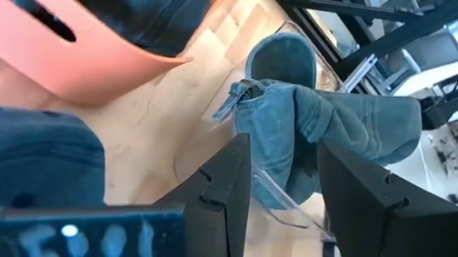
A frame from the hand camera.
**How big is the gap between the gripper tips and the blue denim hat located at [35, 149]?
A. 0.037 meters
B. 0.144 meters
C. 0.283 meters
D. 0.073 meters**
B

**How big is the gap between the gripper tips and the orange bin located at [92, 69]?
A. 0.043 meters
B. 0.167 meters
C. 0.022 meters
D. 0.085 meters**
B

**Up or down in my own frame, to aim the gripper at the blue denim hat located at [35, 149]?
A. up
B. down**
B

